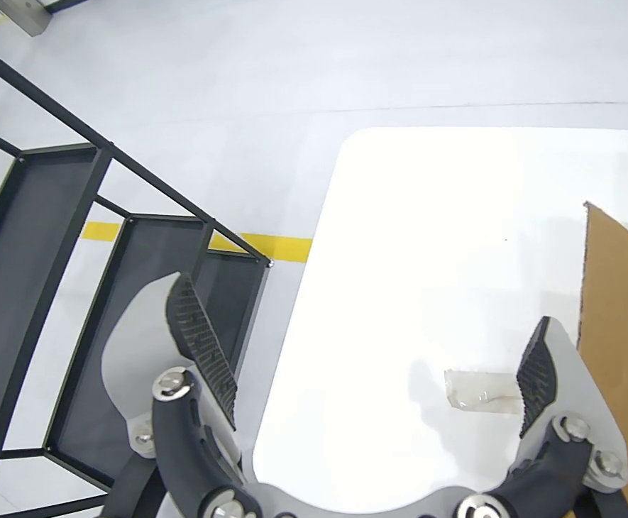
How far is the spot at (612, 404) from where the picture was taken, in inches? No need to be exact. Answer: About 7 in.
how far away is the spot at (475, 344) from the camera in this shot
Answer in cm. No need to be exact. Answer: I'd estimate 41 cm.
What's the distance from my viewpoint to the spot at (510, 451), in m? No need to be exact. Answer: Looks like 0.34 m.
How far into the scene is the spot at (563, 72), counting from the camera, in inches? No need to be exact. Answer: It's about 46 in away.
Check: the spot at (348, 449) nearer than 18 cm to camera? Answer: no
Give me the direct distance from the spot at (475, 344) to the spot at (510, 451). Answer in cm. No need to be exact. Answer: Best guess: 13 cm.
